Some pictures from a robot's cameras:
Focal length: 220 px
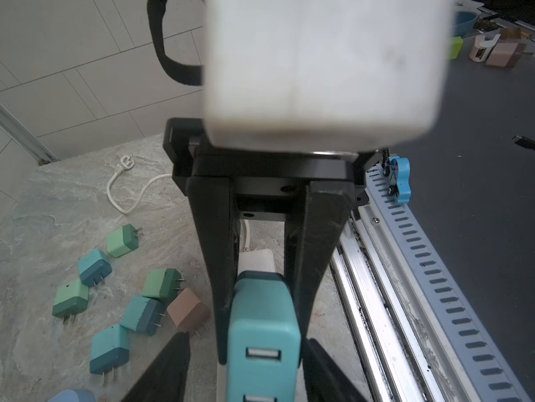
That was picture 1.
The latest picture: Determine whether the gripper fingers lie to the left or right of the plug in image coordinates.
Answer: right
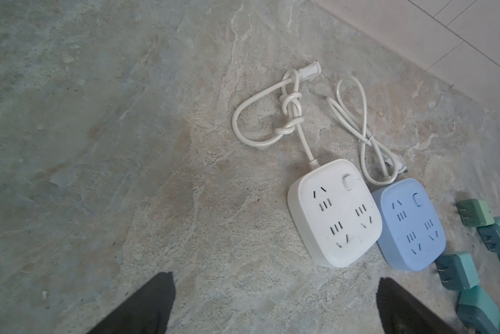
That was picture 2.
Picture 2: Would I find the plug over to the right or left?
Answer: right
